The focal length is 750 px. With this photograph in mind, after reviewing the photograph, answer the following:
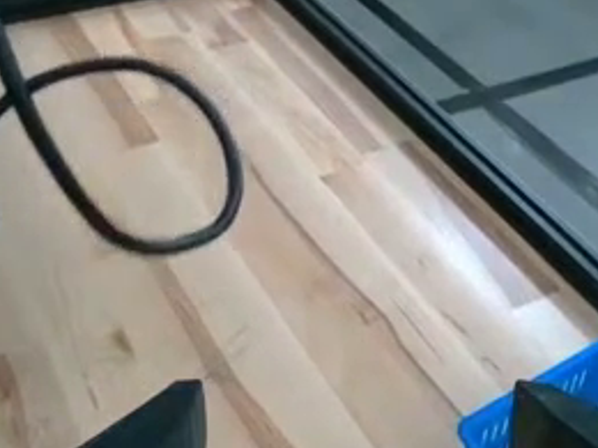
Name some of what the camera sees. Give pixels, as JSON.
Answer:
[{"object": "black cable", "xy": [233, 173]}]

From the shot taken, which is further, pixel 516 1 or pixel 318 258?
pixel 516 1

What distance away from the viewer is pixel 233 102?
598 millimetres

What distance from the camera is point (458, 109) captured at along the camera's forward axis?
211.3 cm

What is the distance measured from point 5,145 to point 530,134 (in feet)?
5.75

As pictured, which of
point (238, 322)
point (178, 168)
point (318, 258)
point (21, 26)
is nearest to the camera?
point (238, 322)

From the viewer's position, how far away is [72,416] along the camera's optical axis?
384 millimetres

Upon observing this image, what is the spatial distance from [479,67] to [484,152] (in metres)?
1.83

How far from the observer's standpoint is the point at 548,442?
0.290 feet

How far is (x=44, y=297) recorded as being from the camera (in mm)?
440

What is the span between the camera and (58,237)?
47.5 centimetres

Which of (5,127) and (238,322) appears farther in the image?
(5,127)

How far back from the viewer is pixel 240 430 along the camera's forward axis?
386 millimetres

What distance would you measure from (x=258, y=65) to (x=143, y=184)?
0.17 m

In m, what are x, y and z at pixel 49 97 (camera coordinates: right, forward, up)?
(-0.190, 0.581, 0.095)

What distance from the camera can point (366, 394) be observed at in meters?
0.41

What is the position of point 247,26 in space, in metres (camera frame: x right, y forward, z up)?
(-0.046, 0.680, 0.173)

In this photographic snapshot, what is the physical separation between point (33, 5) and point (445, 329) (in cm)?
45.1
